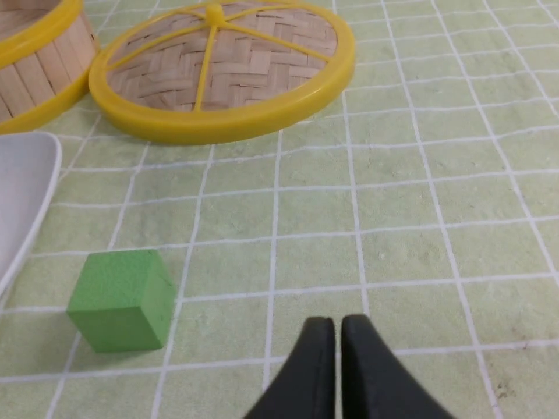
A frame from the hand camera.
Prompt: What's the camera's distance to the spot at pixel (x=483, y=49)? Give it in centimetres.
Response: The camera is 44 cm from the spot at pixel (x=483, y=49).

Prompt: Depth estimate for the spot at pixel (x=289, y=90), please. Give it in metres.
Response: It's roughly 0.40 m from the lens.

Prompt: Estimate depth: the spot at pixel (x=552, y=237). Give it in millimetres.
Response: I'd estimate 279 mm.

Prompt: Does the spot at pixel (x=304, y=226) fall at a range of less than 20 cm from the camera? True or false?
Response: false

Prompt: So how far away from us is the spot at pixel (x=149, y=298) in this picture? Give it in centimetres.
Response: That's 25 cm.

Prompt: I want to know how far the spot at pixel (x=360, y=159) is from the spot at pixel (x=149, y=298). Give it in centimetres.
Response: roughly 17 cm

